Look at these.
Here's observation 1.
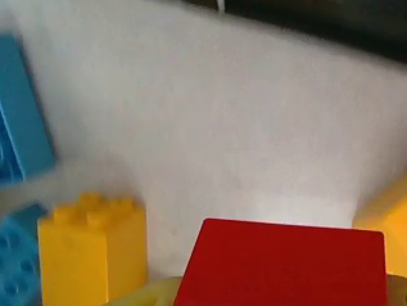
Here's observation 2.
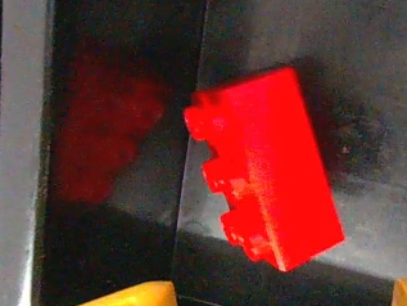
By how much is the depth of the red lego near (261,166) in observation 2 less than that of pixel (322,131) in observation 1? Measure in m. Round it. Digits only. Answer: 0.06
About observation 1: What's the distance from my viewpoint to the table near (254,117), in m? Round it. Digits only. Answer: 0.20
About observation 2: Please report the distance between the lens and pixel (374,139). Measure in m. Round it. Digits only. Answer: 0.15
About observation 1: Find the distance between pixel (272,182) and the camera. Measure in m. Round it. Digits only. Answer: 0.20
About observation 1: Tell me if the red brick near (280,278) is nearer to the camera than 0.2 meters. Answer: Yes.
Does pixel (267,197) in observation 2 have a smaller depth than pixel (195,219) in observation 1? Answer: Yes.
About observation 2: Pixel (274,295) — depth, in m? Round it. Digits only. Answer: 0.17
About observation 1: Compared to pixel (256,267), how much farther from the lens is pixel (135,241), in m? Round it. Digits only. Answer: 0.15
